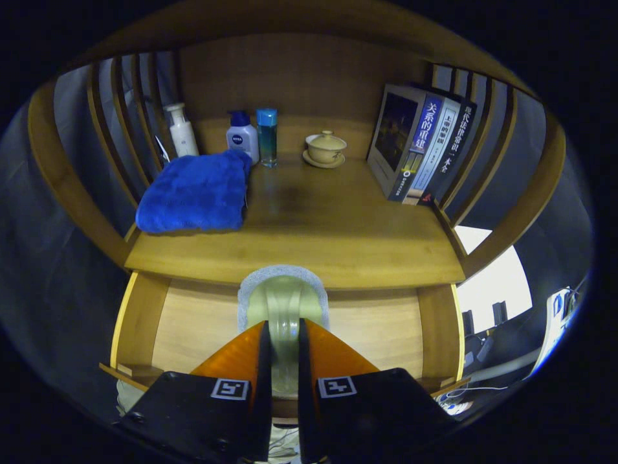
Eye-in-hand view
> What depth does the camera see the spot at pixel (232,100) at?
About 35.3 centimeters from the camera.
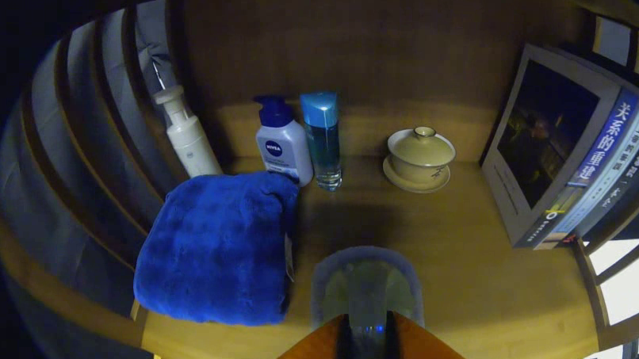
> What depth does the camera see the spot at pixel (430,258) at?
About 24.7 centimeters from the camera.
